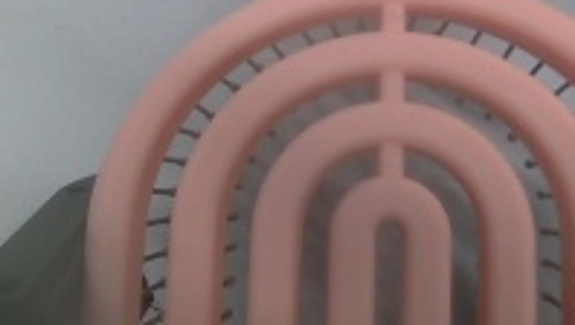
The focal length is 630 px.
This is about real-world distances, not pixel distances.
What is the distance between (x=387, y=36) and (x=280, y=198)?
2.2 cm

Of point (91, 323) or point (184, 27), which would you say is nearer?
point (91, 323)

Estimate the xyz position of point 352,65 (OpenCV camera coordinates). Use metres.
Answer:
(0.007, -0.011, 0.070)

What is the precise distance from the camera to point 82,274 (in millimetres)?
75

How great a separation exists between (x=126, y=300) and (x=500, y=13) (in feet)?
0.178

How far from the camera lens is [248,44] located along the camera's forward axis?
0.073m

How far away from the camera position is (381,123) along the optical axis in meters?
0.069

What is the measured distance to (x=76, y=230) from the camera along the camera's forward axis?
0.077 m

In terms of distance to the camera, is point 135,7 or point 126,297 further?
point 135,7

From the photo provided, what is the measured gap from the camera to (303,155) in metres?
0.069

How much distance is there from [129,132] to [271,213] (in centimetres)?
2.0

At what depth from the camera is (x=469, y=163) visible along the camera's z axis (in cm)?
6.8

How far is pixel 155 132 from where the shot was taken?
74mm

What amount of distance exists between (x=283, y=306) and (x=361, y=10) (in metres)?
0.034

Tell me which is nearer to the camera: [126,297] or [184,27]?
[126,297]

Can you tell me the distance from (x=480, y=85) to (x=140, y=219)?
0.042 meters

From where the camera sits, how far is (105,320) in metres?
0.073

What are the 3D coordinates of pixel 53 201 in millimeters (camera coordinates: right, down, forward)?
(-30, 5, 83)

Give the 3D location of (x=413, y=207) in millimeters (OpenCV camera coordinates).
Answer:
(14, 5, 67)

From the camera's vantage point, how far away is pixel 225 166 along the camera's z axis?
71 mm
